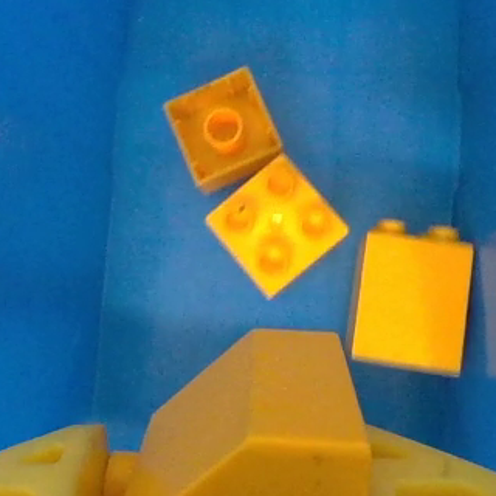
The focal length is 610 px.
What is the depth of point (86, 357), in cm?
21.5
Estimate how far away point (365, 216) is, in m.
0.217
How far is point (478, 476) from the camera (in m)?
0.072
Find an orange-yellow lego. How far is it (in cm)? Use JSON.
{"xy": [276, 225], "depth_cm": 18.2}
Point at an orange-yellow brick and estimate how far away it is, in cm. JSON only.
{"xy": [414, 279], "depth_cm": 18.1}
